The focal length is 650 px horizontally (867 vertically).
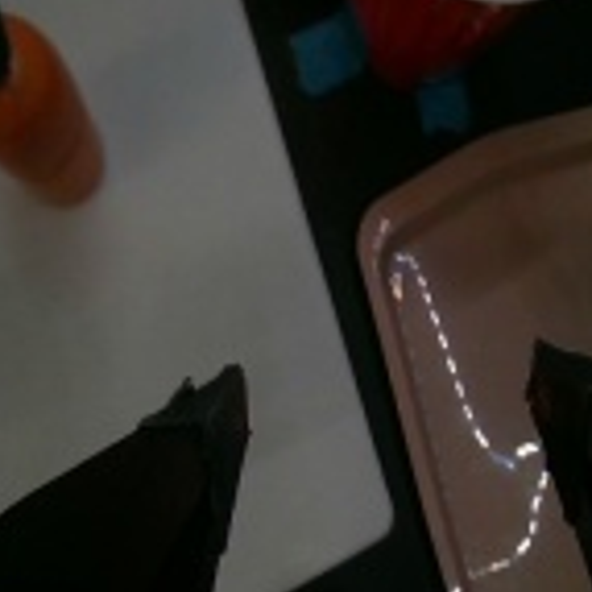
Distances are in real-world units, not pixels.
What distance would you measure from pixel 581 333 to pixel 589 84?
0.327ft

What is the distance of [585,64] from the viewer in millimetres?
330

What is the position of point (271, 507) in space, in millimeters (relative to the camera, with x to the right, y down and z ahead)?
(-11, 71, 292)

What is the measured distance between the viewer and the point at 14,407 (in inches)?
11.46

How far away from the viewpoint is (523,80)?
32.6cm

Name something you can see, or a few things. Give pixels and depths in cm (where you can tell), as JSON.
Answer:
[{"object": "tan tray", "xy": [494, 353], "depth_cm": 30.7}, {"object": "thin chain", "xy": [469, 403]}]

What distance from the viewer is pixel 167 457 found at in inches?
4.07

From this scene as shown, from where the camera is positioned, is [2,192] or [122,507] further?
[2,192]

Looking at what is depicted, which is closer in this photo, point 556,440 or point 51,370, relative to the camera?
point 556,440

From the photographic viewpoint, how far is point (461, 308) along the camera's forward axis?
30.9cm

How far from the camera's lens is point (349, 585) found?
0.29 meters

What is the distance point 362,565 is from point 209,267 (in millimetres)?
123

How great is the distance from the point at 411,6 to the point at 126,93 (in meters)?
0.14

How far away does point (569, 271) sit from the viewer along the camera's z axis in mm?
315

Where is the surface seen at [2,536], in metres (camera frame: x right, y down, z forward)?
(-0.037, 0.023, 0.085)

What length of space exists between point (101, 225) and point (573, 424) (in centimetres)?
23.4

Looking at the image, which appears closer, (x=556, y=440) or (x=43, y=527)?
(x=43, y=527)

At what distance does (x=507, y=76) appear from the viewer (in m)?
0.33
